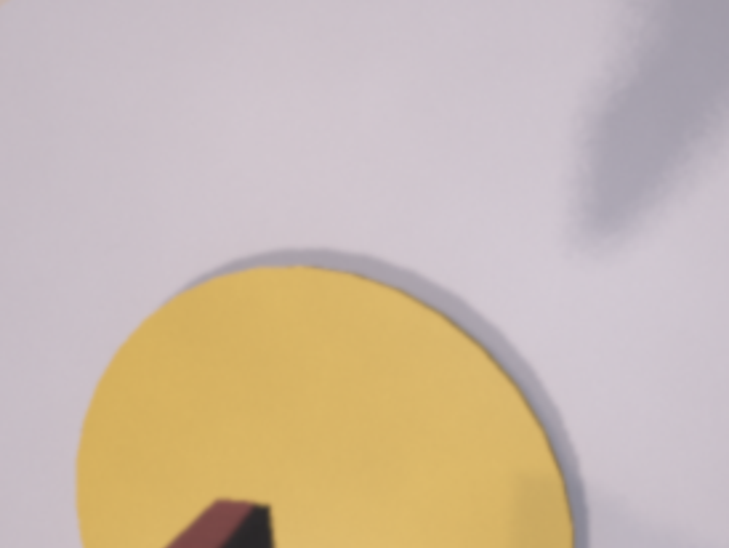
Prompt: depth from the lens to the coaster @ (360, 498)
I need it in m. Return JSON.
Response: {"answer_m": 0.154}

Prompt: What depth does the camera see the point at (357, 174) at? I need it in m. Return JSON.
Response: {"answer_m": 0.156}

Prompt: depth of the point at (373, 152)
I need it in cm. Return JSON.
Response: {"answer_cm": 15.5}

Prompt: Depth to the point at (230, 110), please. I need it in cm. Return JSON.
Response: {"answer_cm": 16.4}

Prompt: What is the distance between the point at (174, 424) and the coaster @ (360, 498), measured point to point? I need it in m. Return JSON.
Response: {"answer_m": 0.039}

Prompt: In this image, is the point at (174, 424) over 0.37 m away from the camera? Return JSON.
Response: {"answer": false}

